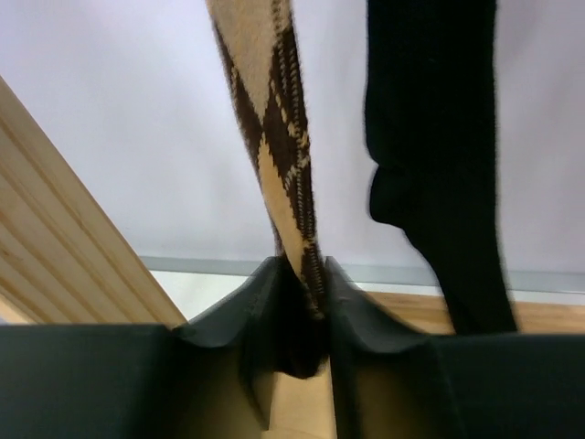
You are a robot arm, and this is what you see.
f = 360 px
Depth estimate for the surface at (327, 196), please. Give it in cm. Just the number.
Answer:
34.2
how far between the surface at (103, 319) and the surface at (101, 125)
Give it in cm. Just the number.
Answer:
28.6
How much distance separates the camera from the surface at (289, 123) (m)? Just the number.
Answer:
0.092
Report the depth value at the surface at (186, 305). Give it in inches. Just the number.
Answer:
15.6
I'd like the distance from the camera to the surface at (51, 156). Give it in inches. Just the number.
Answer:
4.8
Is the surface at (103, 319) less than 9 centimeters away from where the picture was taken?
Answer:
no
